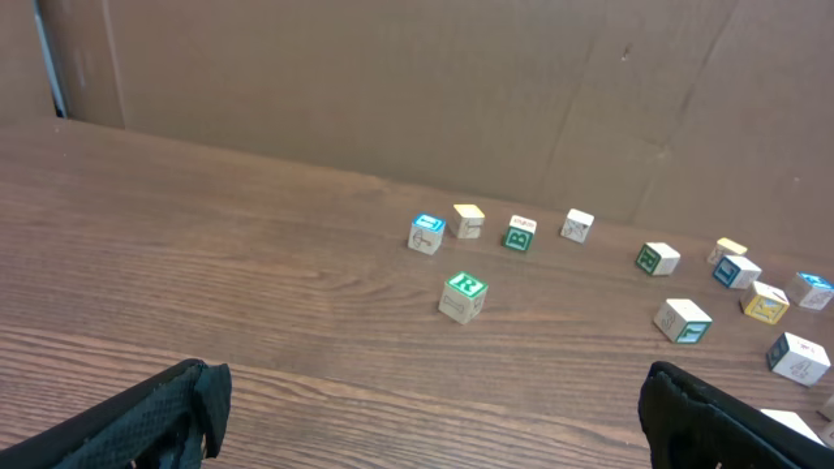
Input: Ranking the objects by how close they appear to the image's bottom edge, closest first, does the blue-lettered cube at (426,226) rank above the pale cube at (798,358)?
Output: No.
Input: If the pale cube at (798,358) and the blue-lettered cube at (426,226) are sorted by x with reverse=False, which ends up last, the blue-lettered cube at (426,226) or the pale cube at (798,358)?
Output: The pale cube.
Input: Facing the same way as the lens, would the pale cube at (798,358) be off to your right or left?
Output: Right.
